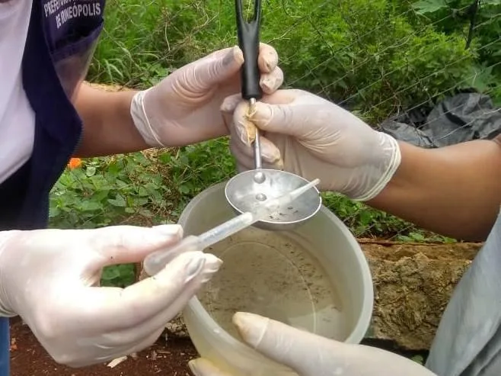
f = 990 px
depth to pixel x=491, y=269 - 0.819 m.
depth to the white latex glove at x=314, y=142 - 0.897 m.
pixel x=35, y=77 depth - 0.809 m.
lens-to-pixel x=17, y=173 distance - 0.829 m.
